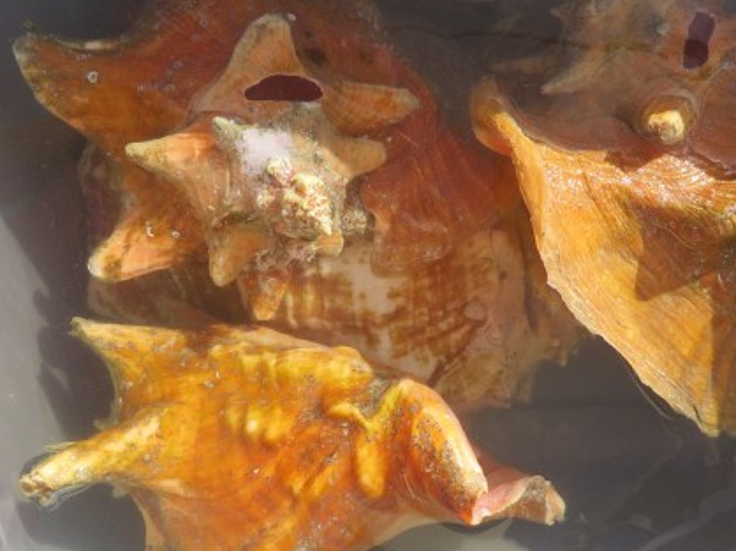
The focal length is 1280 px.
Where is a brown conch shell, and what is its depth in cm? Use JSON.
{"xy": [270, 474], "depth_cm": 47.2}
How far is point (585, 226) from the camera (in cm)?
45.7
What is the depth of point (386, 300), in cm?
49.1
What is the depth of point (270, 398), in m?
0.47
